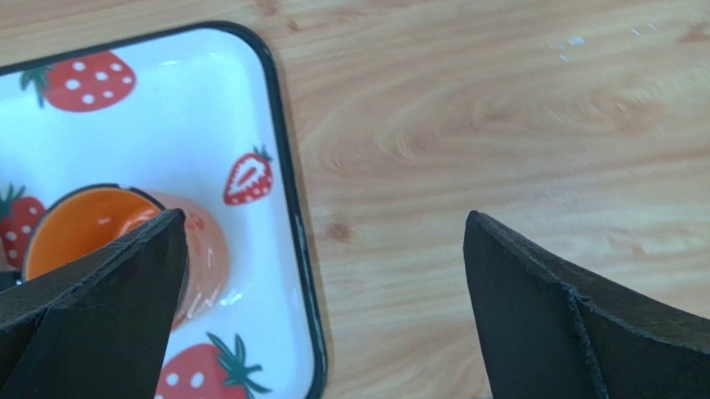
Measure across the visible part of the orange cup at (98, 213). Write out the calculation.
Physical size: about 6.8 cm
Opposite edges: (27, 254), (138, 191)
Size in pixels = sqrt((138 - 27)^2 + (254 - 191)^2) = 128 px
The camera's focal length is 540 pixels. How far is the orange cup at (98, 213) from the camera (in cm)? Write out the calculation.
Depth = focal length * physical size / size in pixels = 540 * 6.8 / 128 = 28.7 cm
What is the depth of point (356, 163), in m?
0.350
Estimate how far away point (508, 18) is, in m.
0.351
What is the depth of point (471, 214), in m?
0.155
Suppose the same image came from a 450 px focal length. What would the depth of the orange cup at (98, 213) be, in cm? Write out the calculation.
Depth = focal length * physical size / size in pixels = 450 * 6.8 / 128 = 23.9 cm
